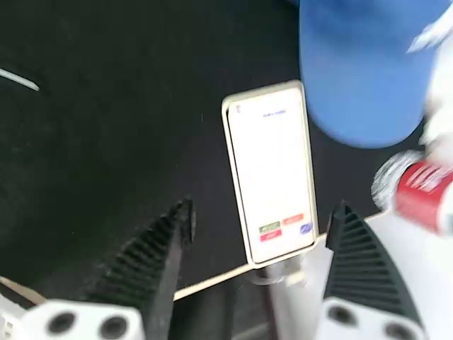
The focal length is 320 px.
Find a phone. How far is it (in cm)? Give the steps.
Location: (272, 170)
Edges: (260, 89), (288, 258)
Size in pixels = √((288 − 260)² + (258 − 89)²) = 171 px
Actual size ≈ 17.3 cm
Distance = focal length × actual size ÷ size in pixels = 320 × 17.3 ÷ 171 = 32.4 cm
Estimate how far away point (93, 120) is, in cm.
25.0
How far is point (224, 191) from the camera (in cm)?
29.8
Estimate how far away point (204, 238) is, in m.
0.305
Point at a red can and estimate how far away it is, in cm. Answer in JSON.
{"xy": [421, 195], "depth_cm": 29.1}
